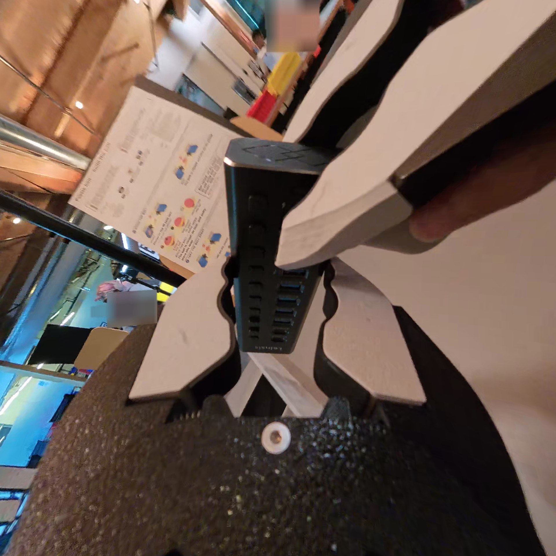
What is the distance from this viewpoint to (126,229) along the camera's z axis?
0.474 metres

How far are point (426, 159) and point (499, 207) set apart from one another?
1.30 inches

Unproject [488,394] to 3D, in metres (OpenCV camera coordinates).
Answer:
(0.194, 0.107, 0.215)

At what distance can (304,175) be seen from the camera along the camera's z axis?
0.272ft

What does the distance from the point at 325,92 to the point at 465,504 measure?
12.4cm

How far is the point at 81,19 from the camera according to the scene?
3676 millimetres

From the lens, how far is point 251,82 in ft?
13.660

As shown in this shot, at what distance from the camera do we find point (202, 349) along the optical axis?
0.072m

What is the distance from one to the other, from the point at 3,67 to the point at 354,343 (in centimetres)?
491.1

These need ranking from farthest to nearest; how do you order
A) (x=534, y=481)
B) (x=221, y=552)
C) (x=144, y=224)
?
(x=144, y=224)
(x=534, y=481)
(x=221, y=552)

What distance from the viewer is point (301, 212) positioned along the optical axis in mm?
82

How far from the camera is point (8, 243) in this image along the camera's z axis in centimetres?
472.2

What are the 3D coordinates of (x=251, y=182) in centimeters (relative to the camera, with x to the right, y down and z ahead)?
(-1.0, -3.5, 8.5)

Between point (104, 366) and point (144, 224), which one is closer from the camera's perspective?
point (104, 366)

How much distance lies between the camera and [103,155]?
49.1cm

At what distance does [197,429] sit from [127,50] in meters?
7.405

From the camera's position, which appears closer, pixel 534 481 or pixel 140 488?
pixel 140 488
